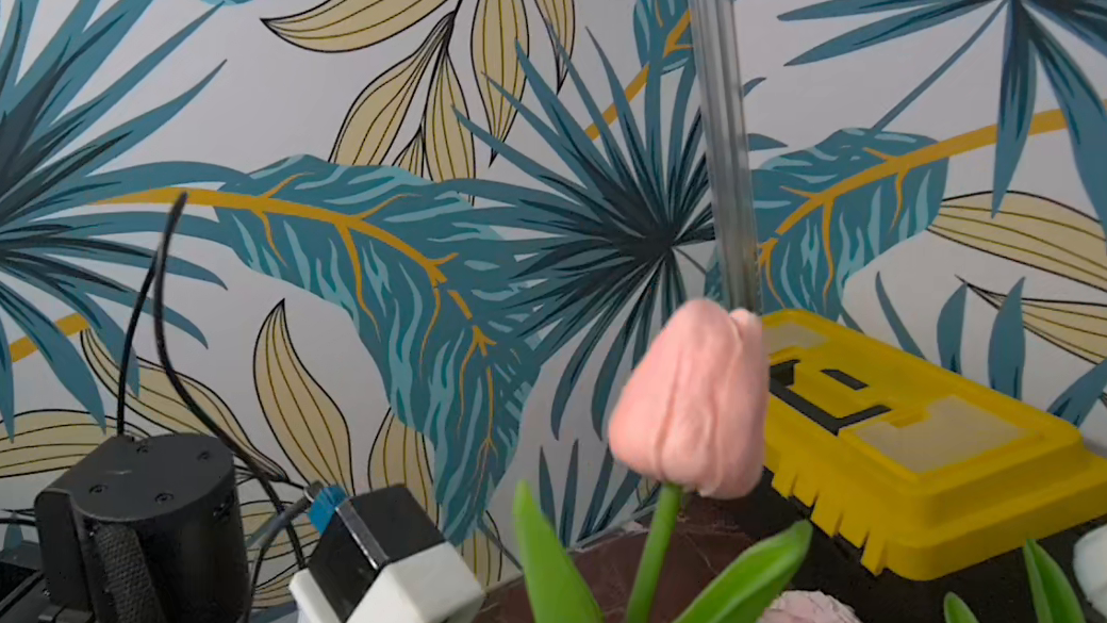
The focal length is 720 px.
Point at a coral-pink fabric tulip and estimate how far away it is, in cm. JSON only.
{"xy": [692, 408], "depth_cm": 16.0}
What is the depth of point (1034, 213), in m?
0.57
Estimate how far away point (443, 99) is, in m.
0.71
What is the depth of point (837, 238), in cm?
74.9
